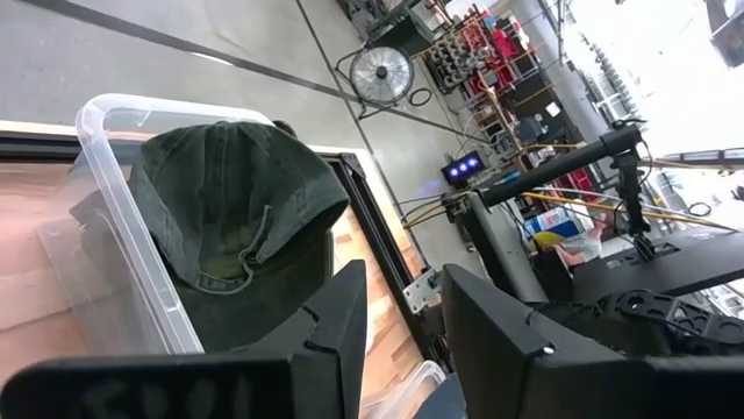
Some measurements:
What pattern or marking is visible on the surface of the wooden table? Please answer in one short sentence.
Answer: The wooden surface shows strips of lighter and darker wood joined together.
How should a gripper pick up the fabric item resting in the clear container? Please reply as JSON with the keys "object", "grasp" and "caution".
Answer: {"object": "dark green cap", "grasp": "pinch a fold of the soft fabric from above", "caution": "lift it straight up so that it does not catch on the rim of the container"}
so is the green cap at (x=233, y=199) left of the tool tip or what
Yes or no?
Answer: Yes
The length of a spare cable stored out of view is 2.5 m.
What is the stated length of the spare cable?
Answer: 2.5 m
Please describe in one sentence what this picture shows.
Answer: A dark gripper is positioned near a clear plastic container holding a dark green cap on a wooden table, with a fan and assorted equipment in a cluttered workshop beyond.
